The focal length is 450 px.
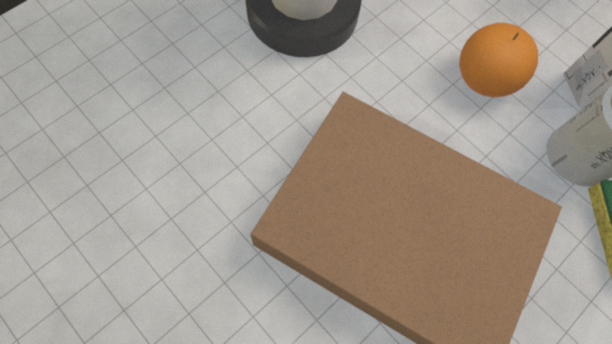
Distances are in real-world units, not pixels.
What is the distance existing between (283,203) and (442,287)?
0.158m

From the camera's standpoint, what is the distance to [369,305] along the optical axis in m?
0.388

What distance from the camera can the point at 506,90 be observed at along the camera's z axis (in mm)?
483

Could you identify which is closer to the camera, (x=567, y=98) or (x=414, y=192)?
(x=414, y=192)

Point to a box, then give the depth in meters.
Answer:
[408,229], 0.413 meters

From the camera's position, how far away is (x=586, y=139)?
43.5 cm

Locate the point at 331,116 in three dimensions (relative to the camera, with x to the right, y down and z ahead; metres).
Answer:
(0.025, -0.055, 0.451)

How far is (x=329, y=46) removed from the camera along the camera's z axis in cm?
52.0

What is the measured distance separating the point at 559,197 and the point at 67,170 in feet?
1.698

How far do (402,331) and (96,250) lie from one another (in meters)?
0.299

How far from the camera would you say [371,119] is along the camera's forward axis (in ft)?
1.484

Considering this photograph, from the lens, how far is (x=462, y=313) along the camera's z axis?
1.275 feet

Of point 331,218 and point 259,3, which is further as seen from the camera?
point 259,3

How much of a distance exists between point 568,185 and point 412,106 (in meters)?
0.187

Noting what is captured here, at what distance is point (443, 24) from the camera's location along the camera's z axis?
561 millimetres

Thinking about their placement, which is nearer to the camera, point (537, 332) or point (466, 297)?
point (466, 297)

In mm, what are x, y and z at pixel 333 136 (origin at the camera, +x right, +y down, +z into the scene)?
(27, -35, 443)

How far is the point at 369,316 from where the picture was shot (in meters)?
0.432
